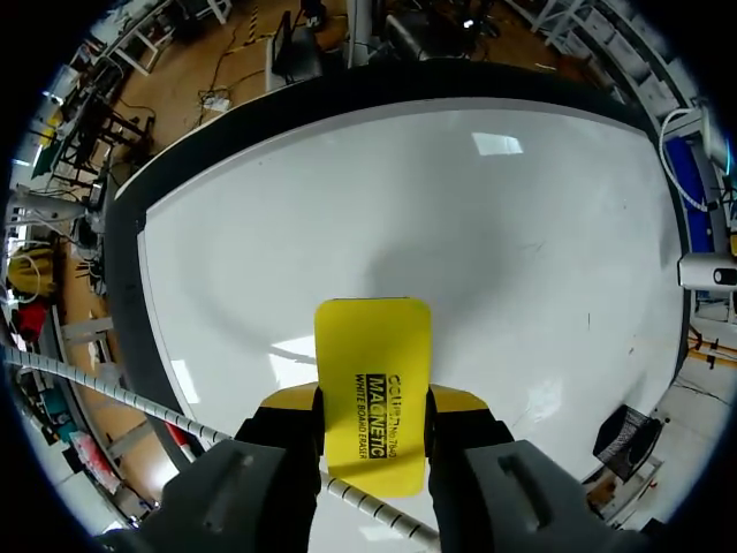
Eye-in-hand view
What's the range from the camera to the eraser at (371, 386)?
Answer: 0.091 m
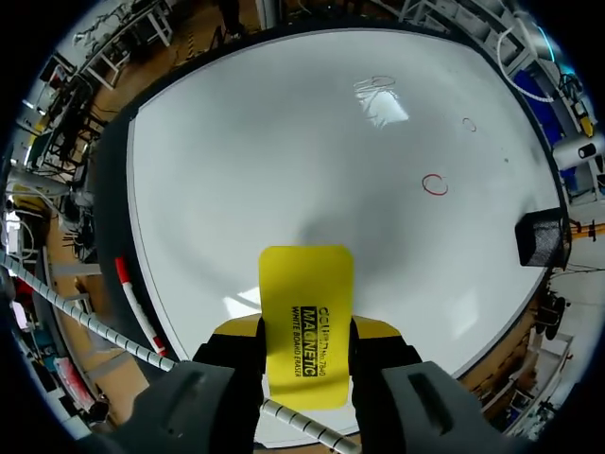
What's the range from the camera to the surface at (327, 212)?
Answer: 0.184 m
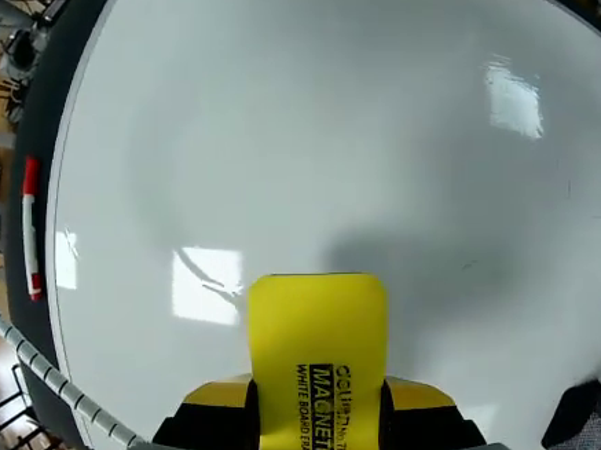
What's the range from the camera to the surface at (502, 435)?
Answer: 0.157 m
